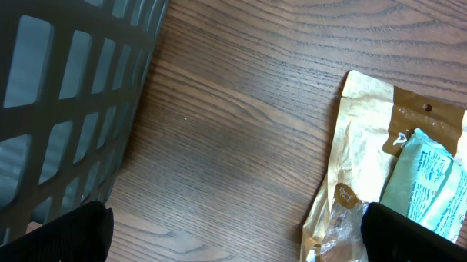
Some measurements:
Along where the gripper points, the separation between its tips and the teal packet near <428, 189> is 8.2cm.
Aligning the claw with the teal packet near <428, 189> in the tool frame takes 15.7cm right and 5.6cm down.
